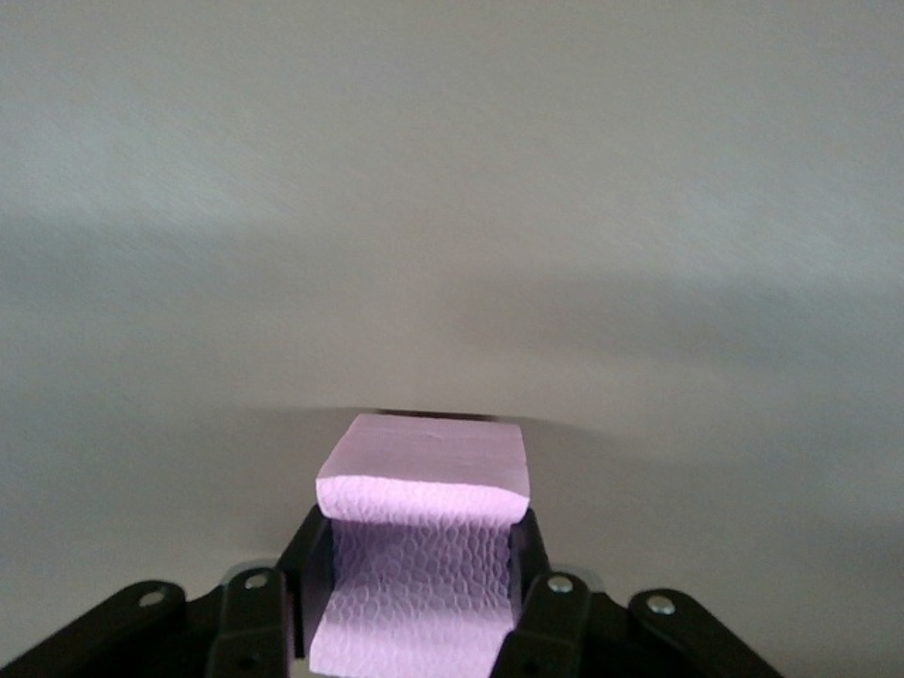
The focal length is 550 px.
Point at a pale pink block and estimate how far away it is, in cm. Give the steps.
Location: (421, 495)
Edge pixels: (335, 545), (507, 552)
Span in the image = √((507 - 335)² + (552 - 545)²) = 172 px
Real span ≈ 4.6 cm
Depth = focal length × real span / span in the image = 550 × 4.6 / 172 = 14.7 cm
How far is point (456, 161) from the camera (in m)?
0.200
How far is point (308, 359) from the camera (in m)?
0.211
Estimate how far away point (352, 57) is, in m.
0.193
